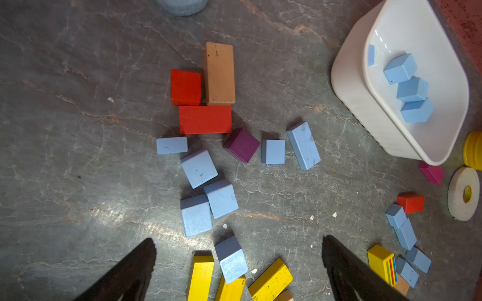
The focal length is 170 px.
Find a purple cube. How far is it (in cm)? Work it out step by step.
Location: (242, 144)
Opposite edges: (233, 154), (251, 134)
Span in pixels = sqrt((251 - 233)^2 + (154 - 134)^2) = 27 px
Physical span: about 3.0 cm
Depth = focal length * physical span / span in pixels = 170 * 3.0 / 27 = 18.9 cm
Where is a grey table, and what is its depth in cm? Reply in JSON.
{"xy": [78, 156], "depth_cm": 16.9}
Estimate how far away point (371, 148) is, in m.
0.308
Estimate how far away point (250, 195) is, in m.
0.233
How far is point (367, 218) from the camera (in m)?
0.313
